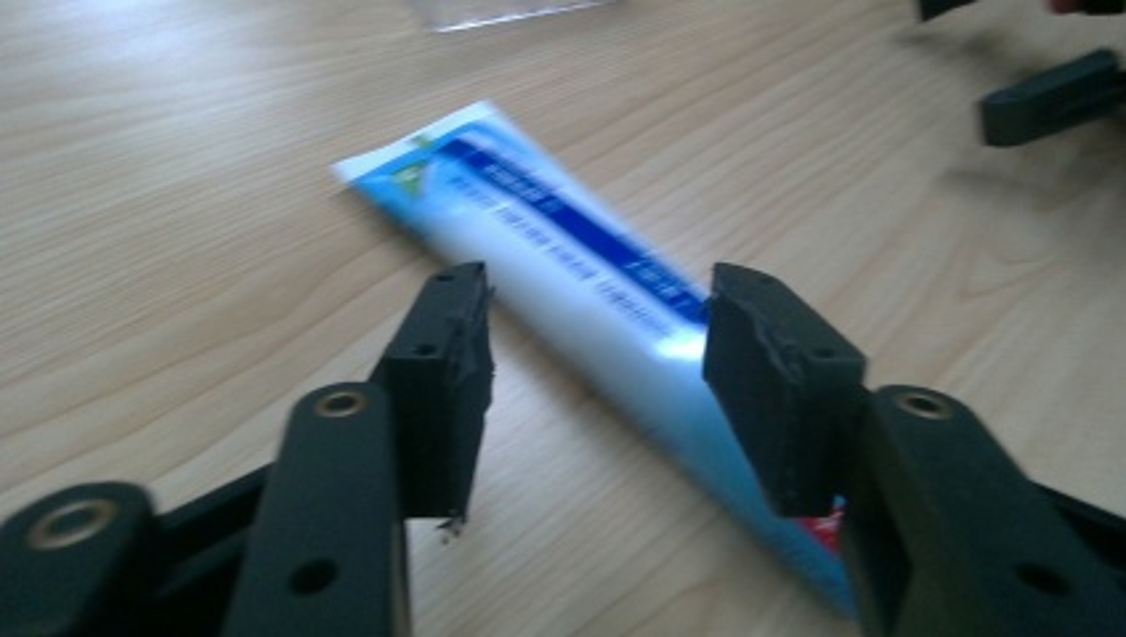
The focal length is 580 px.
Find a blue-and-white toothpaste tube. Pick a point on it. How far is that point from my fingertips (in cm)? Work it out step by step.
Where the fingertips would meet: at (614, 329), depth ≈ 11.2 cm
Blue-and-white toothpaste tube: at (463, 179), depth ≈ 16.9 cm
Forward = object depth - fingertip depth = 16.9 - 11.2 = 5.7 cm
Right of the fingertips ≈ -3.9 cm
Down from the fingertips ≈ -4.3 cm
Distance = sqrt(forward^2 + right^2 + down^2) = sqrt(5.7^2 + (-3.9)^2 + (-4.3)^2) = 8.1 cm
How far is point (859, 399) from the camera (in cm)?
7.5
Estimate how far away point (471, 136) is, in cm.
18.4
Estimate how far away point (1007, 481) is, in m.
0.058
